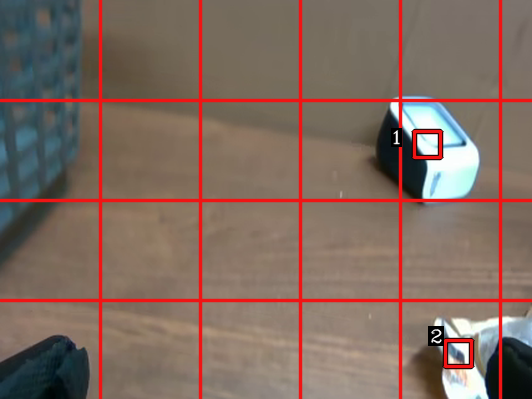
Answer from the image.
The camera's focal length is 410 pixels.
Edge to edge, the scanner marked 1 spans 0.140 m.
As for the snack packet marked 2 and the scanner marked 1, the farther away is the scanner.
